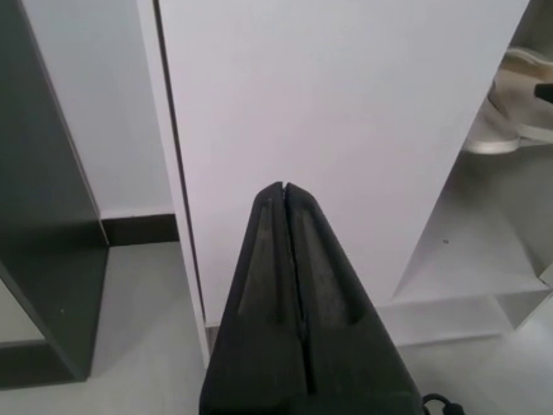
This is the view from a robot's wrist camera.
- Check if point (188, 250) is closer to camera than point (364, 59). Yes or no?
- No
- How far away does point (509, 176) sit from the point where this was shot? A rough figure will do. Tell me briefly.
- 67cm, roughly.
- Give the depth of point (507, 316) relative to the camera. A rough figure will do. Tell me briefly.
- Estimated at 70cm.
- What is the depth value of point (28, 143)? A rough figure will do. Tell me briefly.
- Roughly 48cm.
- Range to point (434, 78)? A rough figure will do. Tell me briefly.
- It's about 33cm away.
